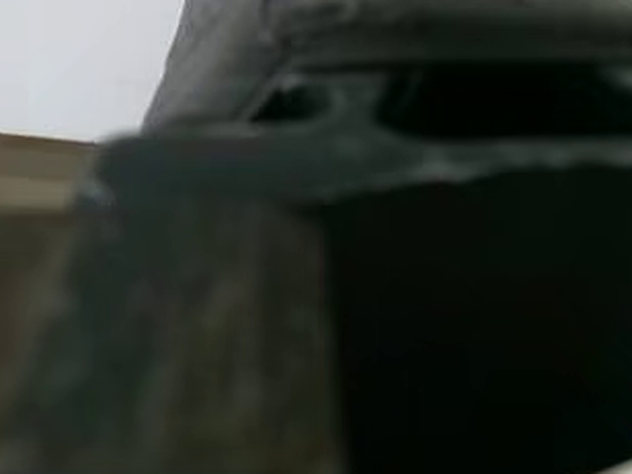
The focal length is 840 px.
I'd like the distance from the camera to pixel (x=257, y=300).
Answer: 7.1 centimeters
I'd like the distance from the camera to pixel (x=475, y=335).
Answer: 6.8 centimeters
I'd like the distance from the camera to pixel (x=282, y=214).
Answer: 7.2 centimeters
I'd like the distance from the camera to pixel (x=150, y=370).
Answer: 6.9 centimeters
I'd like the distance from the camera to pixel (x=532, y=191).
Answer: 7.2 centimeters
I'd like the distance from the camera to pixel (x=419, y=222).
Answer: 6.6 centimeters
Measure the straight-line distance from pixel (x=475, y=335) to pixel (x=419, y=222).
Answer: 1.0 centimeters
